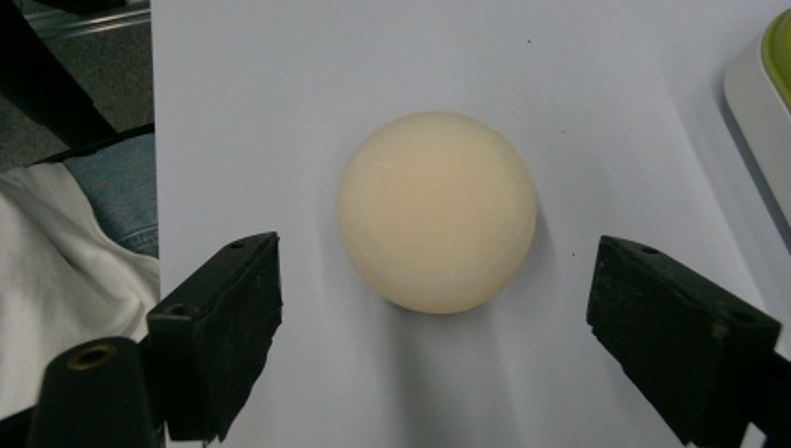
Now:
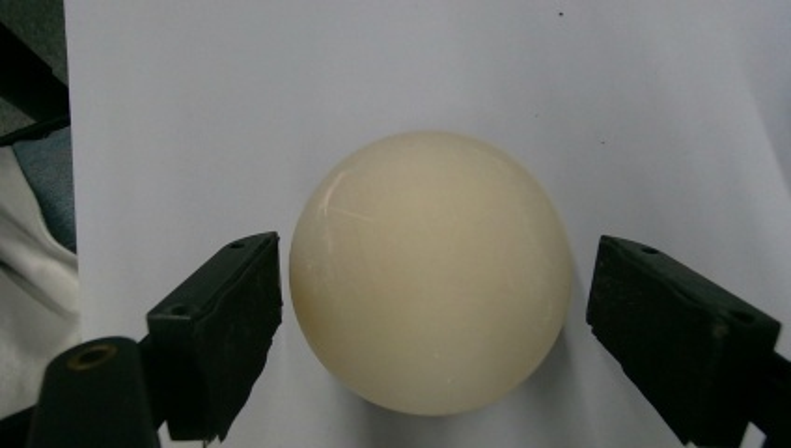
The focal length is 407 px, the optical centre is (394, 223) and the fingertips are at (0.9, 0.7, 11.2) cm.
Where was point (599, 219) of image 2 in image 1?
[572, 202]
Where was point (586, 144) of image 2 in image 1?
[554, 135]
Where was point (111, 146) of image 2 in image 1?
[184, 139]
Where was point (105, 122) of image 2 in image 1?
[181, 121]
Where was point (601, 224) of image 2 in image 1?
[574, 208]
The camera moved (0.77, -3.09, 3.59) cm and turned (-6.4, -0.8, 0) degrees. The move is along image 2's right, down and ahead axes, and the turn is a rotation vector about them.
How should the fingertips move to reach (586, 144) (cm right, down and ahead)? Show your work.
Same point in image 1: (554, 135)
Lens distortion: small
Without the rotation = (554, 135) rotated by (6.4, 0.8, 0) degrees = (566, 85)
Shift in y = 85 − 144 = -59 px
Pixels from centre = 85 − 223 = -138 px
Depth = (focal length × move down − pixels from centre × move ahead) ÷ shift = (407 × (-3.09) − (-138) × 3.59) ÷ (-59) = (-1257.63 − (-495.42)) ÷ (-59) = -762.21 ÷ (-59) = 12.9 cm
Right of the camera = (x − centre x) × depth ÷ focal length = (586 − 394) × 12.9 ÷ 407 = 6.1 cm
Down from the camera = (y − centre y) × depth ÷ focal length = (144 − 223) × 12.9 ÷ 407 = -2.5 cm
From the fingertips = (right, down, depth) − fingertips = (6.1, -2.5, 12.9) − (0.9, 0.7, 11.2) = (5.2, -3.2, 1.7) cm
Between the fingers? no
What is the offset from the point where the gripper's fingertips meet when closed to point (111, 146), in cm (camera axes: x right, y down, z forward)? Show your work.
Same point in image 1: (184, 139)
Lens distortion: small
Without the rotation = (184, 139) rotated by (6.4, 0.8, 0) degrees = (185, 91)
Shift in x = 185 − 111 = 74 px
Pixels from centre = 185 − 394 = -209 px
Depth = (focal length × move right − pixels from centre × move ahead) ÷ shift = (407 × 0.77 − (-209) × 3.59) ÷ 74 = (313.39 − (-750.31)) ÷ 74 = 1063.7 ÷ 74 = 14.4 cm
Right of the camera ≈ -10.2 cm
Down from the camera ≈ -2.7 cm
From the fingertips = (right, down, depth) − fingertips = (-10.2, -2.7, 14.4) − (0.9, 0.7, 11.2) = (-11.1, -3.4, 3.2) cm
Between the fingers? no
